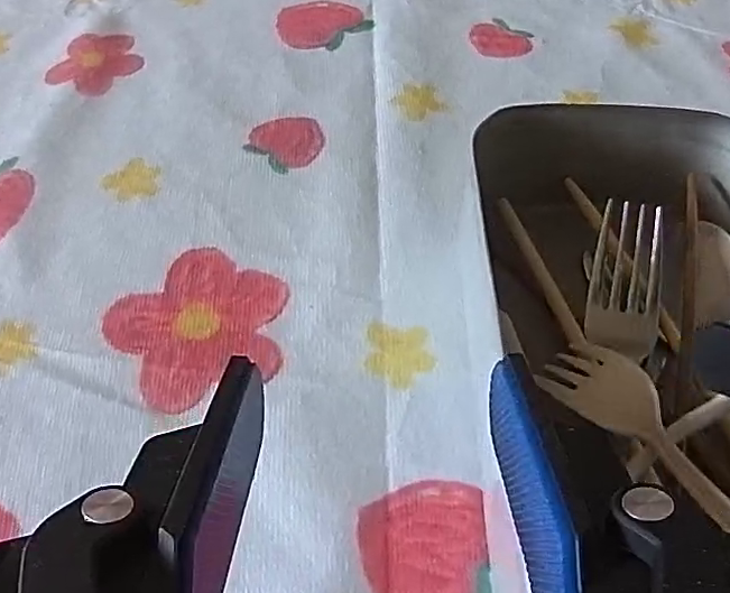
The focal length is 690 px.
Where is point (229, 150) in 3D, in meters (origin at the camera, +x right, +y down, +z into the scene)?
(-0.061, -0.064, 0.299)

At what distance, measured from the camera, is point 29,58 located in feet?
1.13

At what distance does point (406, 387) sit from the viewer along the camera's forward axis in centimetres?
23.4

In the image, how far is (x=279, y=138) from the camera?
0.30 meters

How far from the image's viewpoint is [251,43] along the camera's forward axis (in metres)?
0.35

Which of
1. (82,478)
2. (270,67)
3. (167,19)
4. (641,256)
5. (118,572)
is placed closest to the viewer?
(118,572)

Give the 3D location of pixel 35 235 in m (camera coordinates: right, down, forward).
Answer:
(-0.141, -0.022, 0.271)

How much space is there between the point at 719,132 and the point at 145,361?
0.23 metres

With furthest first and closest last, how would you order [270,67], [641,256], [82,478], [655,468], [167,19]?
[167,19], [270,67], [641,256], [82,478], [655,468]

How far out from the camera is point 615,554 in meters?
0.08

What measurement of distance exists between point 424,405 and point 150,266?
119 millimetres

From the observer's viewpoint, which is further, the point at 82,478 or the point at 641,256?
the point at 641,256

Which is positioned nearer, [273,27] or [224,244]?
[224,244]

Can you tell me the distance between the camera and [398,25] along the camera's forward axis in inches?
13.96

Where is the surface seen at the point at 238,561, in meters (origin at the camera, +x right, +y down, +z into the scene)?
(-0.039, 0.082, 0.199)

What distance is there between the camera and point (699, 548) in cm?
7.3

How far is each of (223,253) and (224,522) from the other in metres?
0.18

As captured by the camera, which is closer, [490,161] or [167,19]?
[490,161]

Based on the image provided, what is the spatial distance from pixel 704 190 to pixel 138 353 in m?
0.23

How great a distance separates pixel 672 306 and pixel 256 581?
171 millimetres

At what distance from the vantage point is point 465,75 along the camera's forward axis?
33.0 cm

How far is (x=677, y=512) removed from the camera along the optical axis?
80 millimetres

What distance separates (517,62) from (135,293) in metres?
0.22
